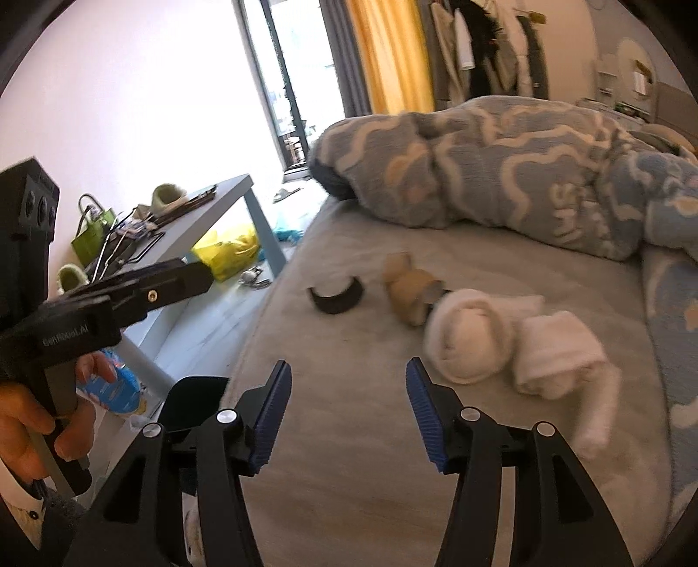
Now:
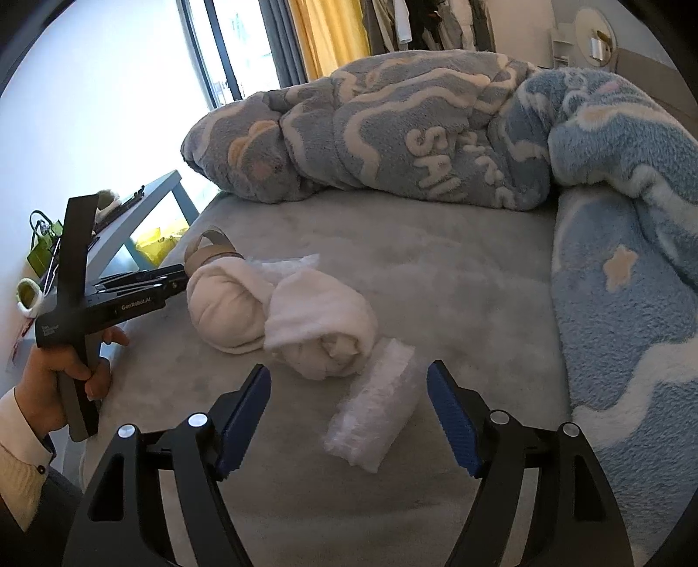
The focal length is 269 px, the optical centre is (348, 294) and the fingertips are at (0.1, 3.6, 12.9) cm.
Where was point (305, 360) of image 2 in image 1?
[565, 382]
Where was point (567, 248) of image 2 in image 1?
[659, 298]
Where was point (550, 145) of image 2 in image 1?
[649, 214]
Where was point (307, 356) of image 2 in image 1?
[566, 380]
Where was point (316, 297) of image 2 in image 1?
[580, 334]
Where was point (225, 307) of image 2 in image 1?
[483, 338]
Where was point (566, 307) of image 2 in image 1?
[662, 341]
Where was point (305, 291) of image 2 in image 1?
[570, 329]
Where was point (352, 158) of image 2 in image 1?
[506, 201]
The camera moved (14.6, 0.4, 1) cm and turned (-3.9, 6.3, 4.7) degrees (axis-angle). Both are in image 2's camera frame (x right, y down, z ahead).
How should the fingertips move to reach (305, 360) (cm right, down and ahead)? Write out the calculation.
Same point in image 1: (565, 382)
Lens distortion: too large to triangulate
Estimated depth ~ 12.8 cm
Right of the camera = (x - centre x) * depth / focal length = (305 - 348) * 12.8 / 269 = -2.0 cm
Down from the camera = (y - centre y) * depth / focal length = (360 - 294) * 12.8 / 269 = 3.1 cm
Offset = (right, down, depth) - fingertips = (-2.0, 3.1, 12.8) - (0.1, 3.6, 12.9) = (-2.1, -0.5, -0.1) cm
Is that point where the fingertips would close? maybe
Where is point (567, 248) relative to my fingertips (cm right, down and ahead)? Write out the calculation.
Same point in image 1: (659, 298)
Lens distortion: too large to triangulate
Estimated depth ~ 16.1 cm
Right of the camera ~ 17.8 cm
Down from the camera ~ -3.7 cm
Offset = (right, down, depth) - fingertips = (17.8, -3.7, 16.1) - (0.1, 3.6, 12.9) = (17.7, -7.3, 3.2) cm
Is that point where the fingertips would close? no
